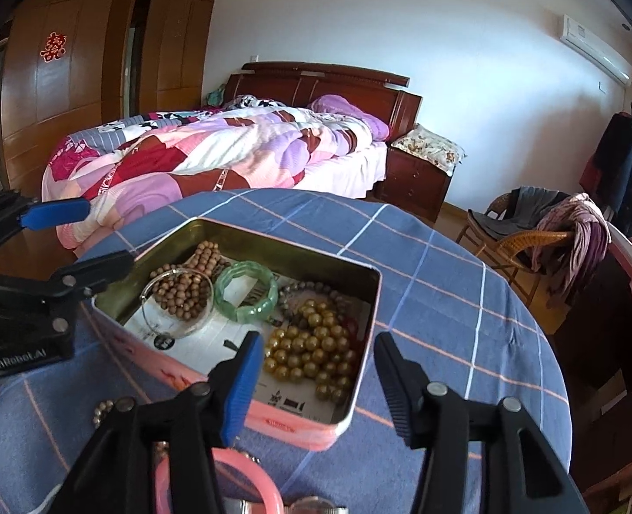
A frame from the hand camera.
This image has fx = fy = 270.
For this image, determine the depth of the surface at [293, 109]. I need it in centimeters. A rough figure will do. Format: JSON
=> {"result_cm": 169}
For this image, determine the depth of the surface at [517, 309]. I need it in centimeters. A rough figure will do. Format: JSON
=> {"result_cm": 26}
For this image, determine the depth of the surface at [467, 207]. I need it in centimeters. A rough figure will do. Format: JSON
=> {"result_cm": 208}
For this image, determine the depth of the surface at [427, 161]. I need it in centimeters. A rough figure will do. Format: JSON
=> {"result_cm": 175}
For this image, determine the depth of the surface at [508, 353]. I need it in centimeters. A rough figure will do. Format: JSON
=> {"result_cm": 21}
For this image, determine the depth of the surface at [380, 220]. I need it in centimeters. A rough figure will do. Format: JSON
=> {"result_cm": 39}
